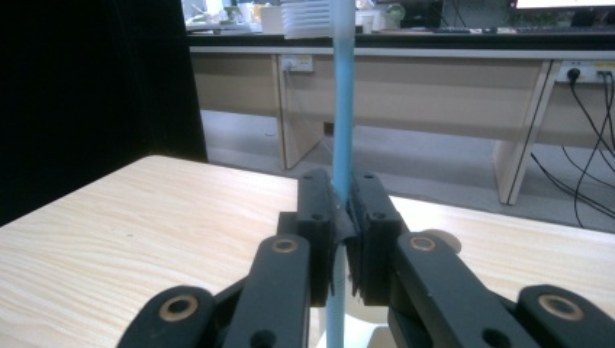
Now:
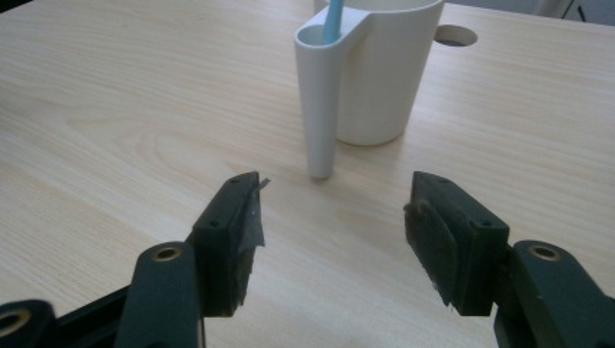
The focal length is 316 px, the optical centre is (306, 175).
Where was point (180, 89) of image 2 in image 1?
hidden
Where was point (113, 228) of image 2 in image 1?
out of view
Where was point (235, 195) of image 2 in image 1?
on the gripper
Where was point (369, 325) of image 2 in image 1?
out of view
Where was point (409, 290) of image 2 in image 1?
out of view
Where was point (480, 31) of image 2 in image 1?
[463, 236]
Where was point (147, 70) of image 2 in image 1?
[146, 295]
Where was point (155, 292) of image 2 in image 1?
on the gripper
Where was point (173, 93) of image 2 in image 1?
hidden
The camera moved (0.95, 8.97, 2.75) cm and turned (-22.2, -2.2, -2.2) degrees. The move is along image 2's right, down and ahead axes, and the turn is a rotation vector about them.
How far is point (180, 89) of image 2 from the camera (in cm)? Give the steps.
Same point in image 1: hidden, so can't triangulate
Depth by eye ≈ 28.6 cm
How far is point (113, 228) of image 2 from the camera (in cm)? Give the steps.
Same point in image 1: out of view, so can't triangulate
Depth by eye ≈ 19.6 cm
